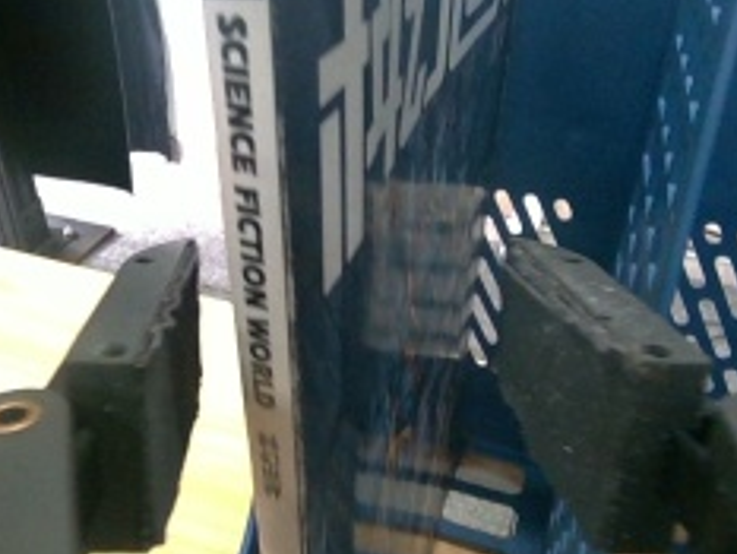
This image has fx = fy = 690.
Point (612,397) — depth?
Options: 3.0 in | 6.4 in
3.0 in
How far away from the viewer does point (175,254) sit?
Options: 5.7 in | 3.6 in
3.6 in
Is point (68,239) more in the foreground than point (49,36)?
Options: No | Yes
No
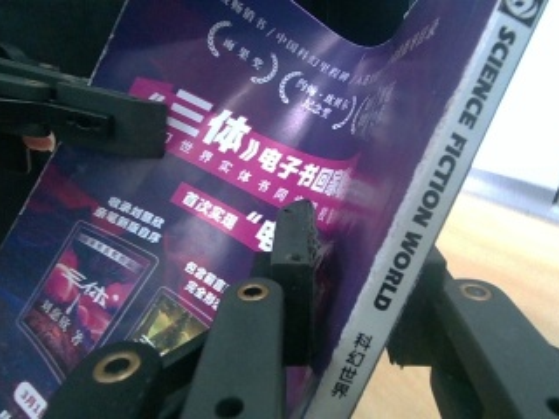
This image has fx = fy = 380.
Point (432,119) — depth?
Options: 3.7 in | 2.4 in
2.4 in
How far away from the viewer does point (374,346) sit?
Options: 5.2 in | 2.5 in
2.5 in
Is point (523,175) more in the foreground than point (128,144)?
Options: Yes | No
No
